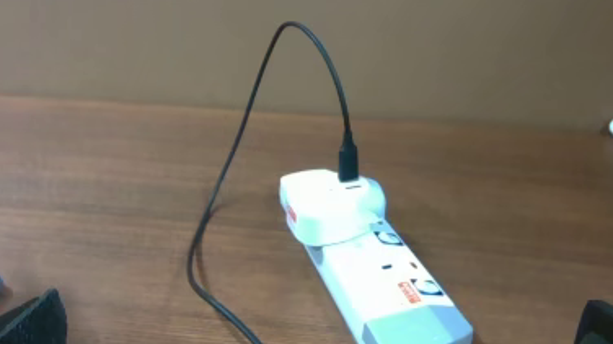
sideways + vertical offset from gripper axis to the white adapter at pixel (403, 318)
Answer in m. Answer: Go 0.048 m right and 0.160 m down.
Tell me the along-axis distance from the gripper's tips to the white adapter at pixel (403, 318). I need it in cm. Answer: Around 16.7 cm to go.
